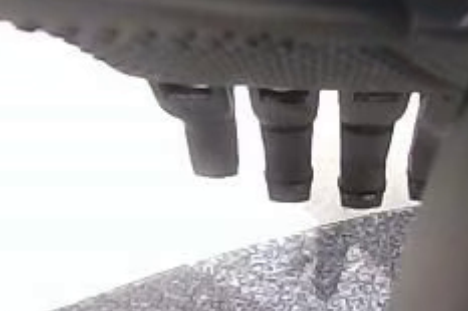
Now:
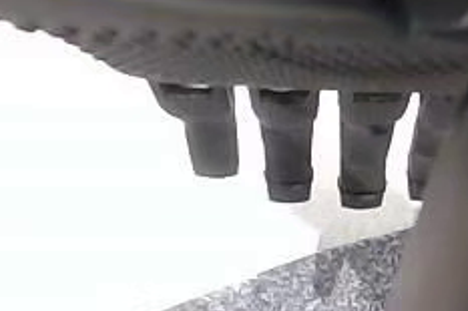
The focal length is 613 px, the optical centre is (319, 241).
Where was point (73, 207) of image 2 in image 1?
[124, 145]
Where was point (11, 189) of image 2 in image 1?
[64, 121]
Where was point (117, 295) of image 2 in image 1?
[161, 238]
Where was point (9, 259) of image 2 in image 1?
[56, 191]
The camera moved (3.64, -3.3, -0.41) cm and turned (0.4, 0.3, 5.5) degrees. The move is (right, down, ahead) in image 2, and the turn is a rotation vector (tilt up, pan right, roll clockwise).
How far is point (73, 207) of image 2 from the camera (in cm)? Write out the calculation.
In image 1: (124, 145)
Lens distortion: small
Corrected for the turn = (124, 145) rotated by (-0.4, -0.3, -5.5) degrees = (113, 169)
Parallax in x = 113 − 73 = 40 px
Pixels from centre = 113 − 319 = -206 px
Depth = (focal length × move right − pixels from centre × move ahead) / parallax = (613 × 3.64 − (-206) × (-0.41)) / 40 = (2231.32 − 84.46) / 40 = 2146.86 / 40 = 53.7 cm
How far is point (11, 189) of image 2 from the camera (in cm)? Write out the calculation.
In image 1: (64, 121)
Lens distortion: small
Corrected for the turn = (64, 121) rotated by (-0.4, -0.3, -5.5) degrees = (50, 150)
Parallax in x = 50 − 11 = 39 px
Pixels from centre = 50 − 319 = -269 px
Depth = (focal length × move right − pixels from centre × move ahead) / parallax = (613 × 3.64 − (-269) × (-0.41)) / 39 = (2231.32 − 110.29) / 39 = 2121.03 / 39 = 54.4 cm
